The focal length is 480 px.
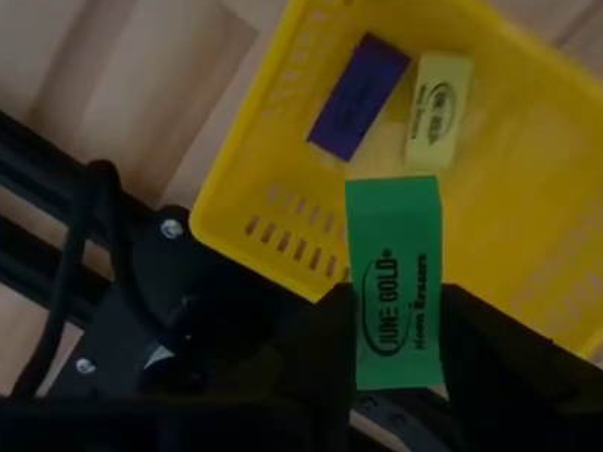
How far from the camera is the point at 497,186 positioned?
7.98 inches

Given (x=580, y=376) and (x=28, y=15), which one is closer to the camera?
(x=580, y=376)

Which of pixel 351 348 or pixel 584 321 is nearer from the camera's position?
pixel 351 348

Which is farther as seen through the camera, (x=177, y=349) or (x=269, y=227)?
(x=177, y=349)

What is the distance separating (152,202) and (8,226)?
0.237ft

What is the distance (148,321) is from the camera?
0.701ft

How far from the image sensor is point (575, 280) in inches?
7.31

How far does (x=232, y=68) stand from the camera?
0.207 m

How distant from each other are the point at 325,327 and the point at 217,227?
106mm

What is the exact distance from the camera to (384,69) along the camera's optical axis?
0.598 feet

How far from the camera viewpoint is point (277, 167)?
0.201m

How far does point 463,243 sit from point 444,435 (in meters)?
0.109

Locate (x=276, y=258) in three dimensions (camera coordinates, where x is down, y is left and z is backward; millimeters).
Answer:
(13, 9, -188)

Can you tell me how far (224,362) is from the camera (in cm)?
20.7

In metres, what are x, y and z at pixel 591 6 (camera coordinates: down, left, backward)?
(-0.084, -0.111, -0.170)

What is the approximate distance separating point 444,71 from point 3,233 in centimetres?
22.1

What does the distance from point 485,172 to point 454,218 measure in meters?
0.025

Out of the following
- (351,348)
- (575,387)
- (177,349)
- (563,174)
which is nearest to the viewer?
(575,387)

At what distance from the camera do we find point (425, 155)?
0.640ft

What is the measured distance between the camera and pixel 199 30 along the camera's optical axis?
0.202 m

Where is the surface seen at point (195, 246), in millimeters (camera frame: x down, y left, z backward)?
(9, 47, -222)

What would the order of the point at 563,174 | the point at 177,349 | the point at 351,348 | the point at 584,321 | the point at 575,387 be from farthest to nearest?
the point at 177,349 > the point at 563,174 > the point at 584,321 > the point at 351,348 > the point at 575,387

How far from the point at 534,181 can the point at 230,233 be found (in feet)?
0.428
